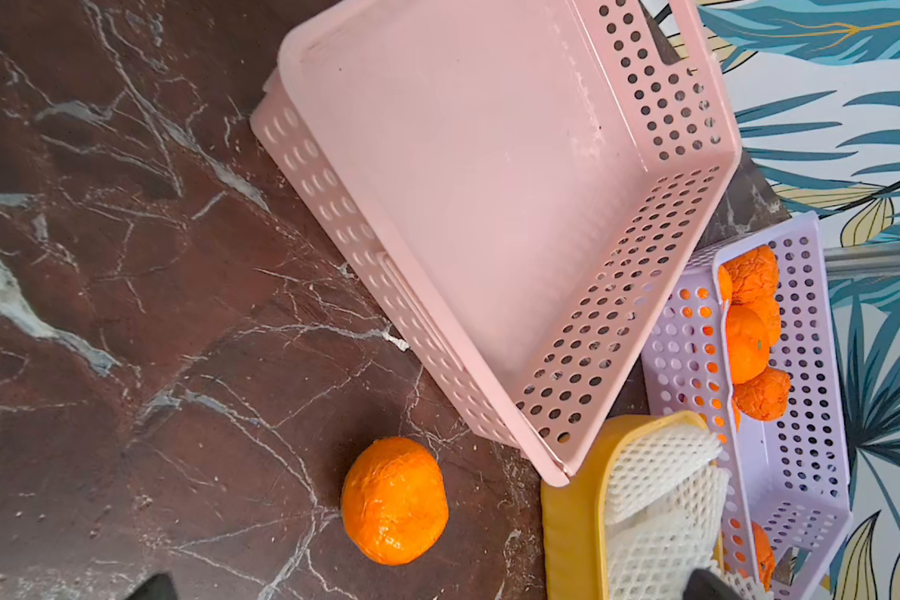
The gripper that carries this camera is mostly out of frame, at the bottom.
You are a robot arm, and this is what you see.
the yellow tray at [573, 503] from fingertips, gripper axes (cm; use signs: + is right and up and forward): [10, -19, 20]
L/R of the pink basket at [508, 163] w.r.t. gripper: right
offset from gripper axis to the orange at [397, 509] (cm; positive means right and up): [-2, -12]
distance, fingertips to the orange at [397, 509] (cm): 18
